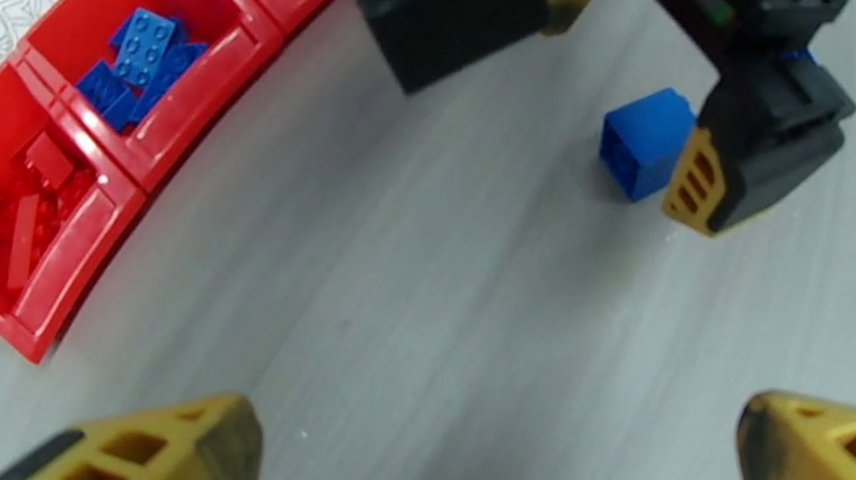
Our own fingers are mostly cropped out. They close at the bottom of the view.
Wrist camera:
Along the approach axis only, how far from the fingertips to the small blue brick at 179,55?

25.1 centimeters

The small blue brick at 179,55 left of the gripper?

yes

